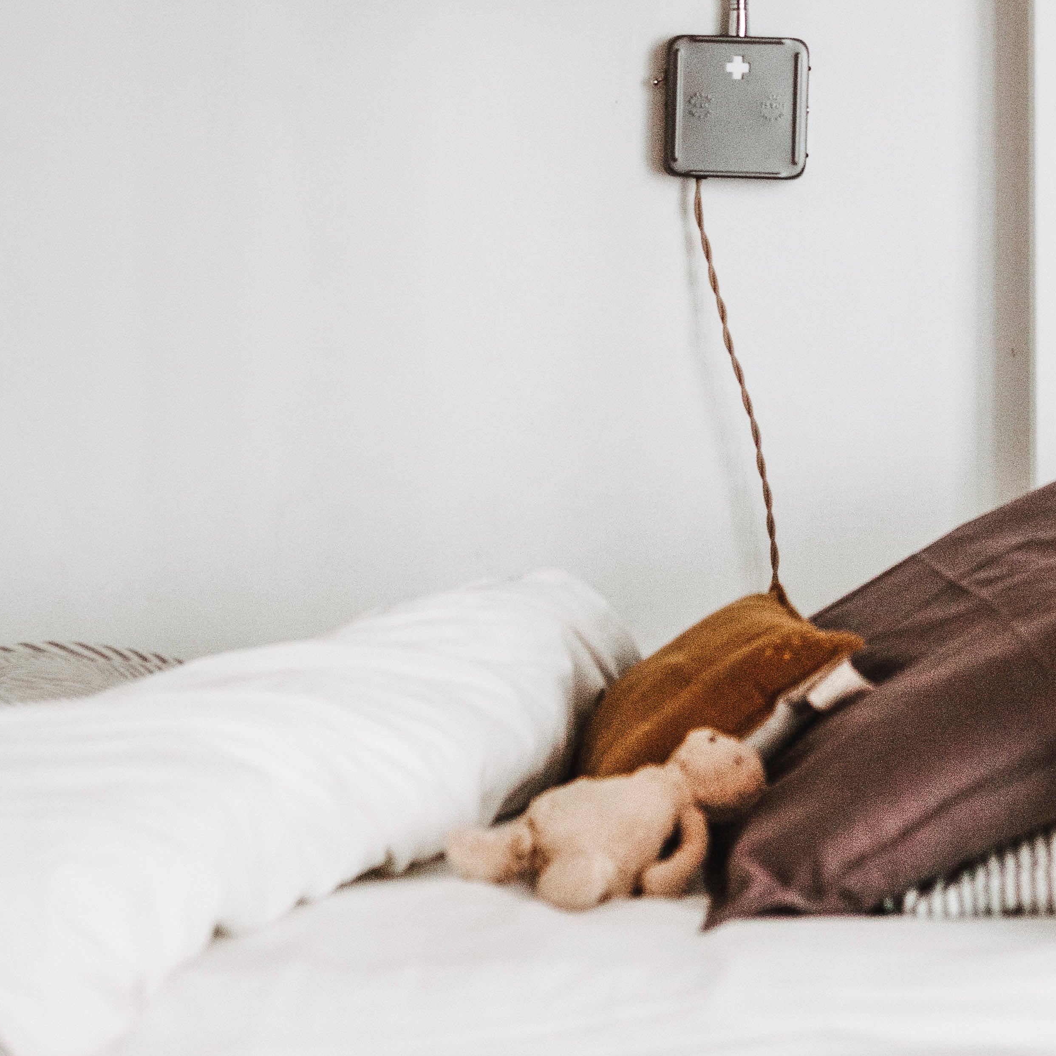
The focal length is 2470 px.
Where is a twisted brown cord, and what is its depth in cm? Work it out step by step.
Pixel: (746, 403)
Endpoints: (696, 191), (792, 615)
Size in pixels = sqrt((792 - 696)**2 + (615 - 191)**2) = 435 px
Real size ~ 40.3 cm
Depth = focal length * real size / size in pixels = 2470 * 40.3 / 435 = 228.8 cm
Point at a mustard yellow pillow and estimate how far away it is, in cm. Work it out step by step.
Pixel: (707, 684)
Endpoints: (581, 748), (847, 631)
Size in pixels = sqrt((847 - 581)**2 + (748 - 631)**2) = 291 px
Real size ~ 19.5 cm
Depth = focal length * real size / size in pixels = 2470 * 19.5 / 291 = 165.5 cm
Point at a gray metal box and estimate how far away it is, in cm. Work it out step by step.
Pixel: (737, 108)
Endpoints: (666, 55), (806, 163)
Size in pixels = sqrt((806 - 666)**2 + (163 - 55)**2) = 177 px
Real size ~ 16.4 cm
Depth = focal length * real size / size in pixels = 2470 * 16.4 / 177 = 228.9 cm
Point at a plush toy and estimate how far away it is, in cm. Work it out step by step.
Pixel: (617, 827)
Endpoints: (458, 875), (765, 774)
Size in pixels = sqrt((765 - 458)**2 + (875 - 774)**2) = 323 px
Real size ~ 20.0 cm
Depth = focal length * real size / size in pixels = 2470 * 20.0 / 323 = 152.9 cm
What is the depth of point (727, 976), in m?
1.435
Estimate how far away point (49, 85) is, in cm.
230.9
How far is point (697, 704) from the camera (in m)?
1.635
